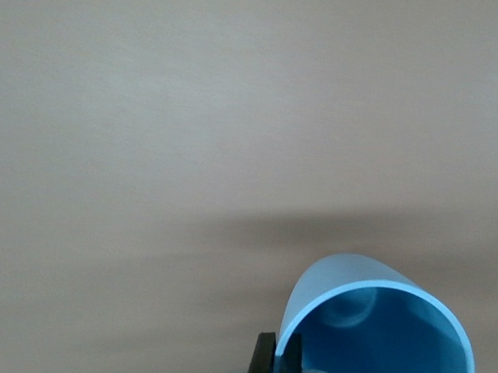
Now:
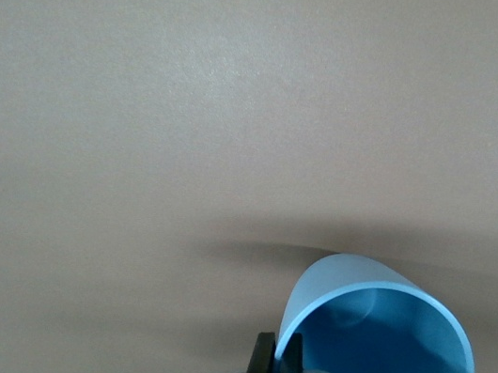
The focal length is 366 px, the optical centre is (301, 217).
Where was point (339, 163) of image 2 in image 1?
[398, 160]
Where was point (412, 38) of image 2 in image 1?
[435, 69]
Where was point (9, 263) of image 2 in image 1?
[178, 272]
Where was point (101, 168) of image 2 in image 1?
[237, 192]
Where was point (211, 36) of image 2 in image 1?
[303, 89]
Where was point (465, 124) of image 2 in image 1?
[476, 120]
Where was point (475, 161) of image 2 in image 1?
[486, 143]
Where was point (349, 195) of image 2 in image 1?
[407, 181]
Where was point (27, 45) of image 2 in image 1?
[178, 117]
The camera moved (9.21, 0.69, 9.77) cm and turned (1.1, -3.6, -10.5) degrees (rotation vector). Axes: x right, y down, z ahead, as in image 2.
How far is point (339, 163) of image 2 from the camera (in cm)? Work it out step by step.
Match in image 1: (398, 160)
Lens distortion: small
With the camera's turn undone = (398, 160) rotated by (-1.1, 3.6, 10.5) degrees = (431, 187)
Parallax in x = 431 - 339 = 92 px
Pixels from centre = 431 - 301 = 130 px
Depth = (focal length · move right - pixels from centre · move ahead) / parallax = (366 · 9.21 - 130 · 9.77) / 92 = (3370.86 - 1270.1) / 92 = 2100.76 / 92 = 22.8 cm
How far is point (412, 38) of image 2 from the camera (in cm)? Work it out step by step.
Match in image 1: (435, 69)
Lens distortion: small
With the camera's turn undone = (435, 69) rotated by (-1.1, 3.6, 10.5) degrees = (485, 103)
Parallax in x = 485 - 412 = 73 px
Pixels from centre = 485 - 301 = 184 px
Depth = (focal length · move right - pixels from centre · move ahead) / parallax = (366 · 9.21 - 184 · 9.77) / 73 = (3370.86 - 1797.68) / 73 = 1573.18 / 73 = 21.6 cm
